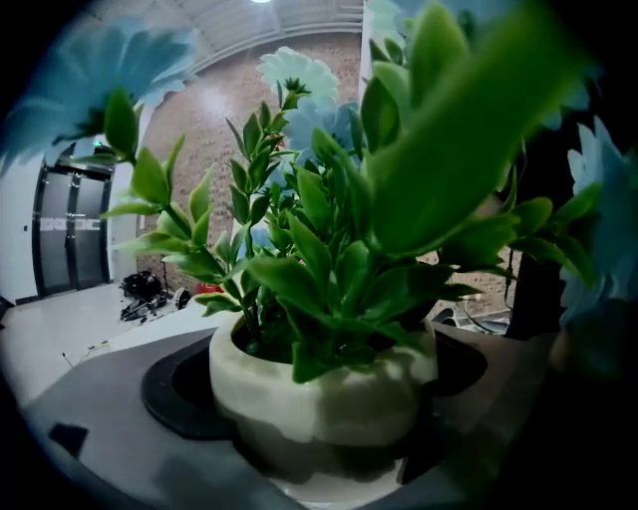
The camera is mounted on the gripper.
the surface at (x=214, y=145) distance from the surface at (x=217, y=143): 0.06 metres
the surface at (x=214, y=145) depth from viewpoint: 1.64 metres
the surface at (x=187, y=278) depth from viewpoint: 1.81 metres
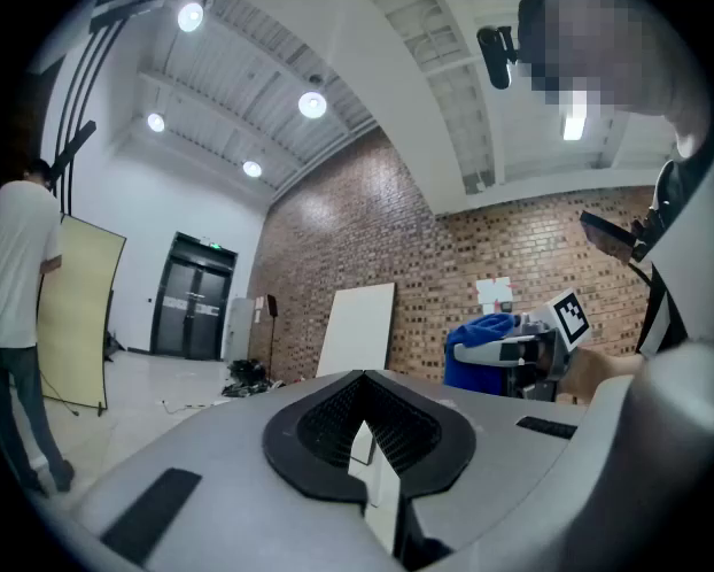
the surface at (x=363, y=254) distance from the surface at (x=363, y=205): 0.89 metres
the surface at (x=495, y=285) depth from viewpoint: 1.30 metres
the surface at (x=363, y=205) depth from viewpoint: 2.61 metres
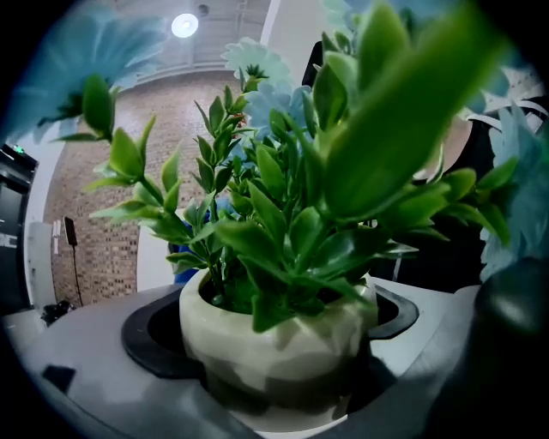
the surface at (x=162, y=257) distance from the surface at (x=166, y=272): 0.17 metres
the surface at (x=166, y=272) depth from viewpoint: 1.08 metres
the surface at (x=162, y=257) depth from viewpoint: 1.13 metres
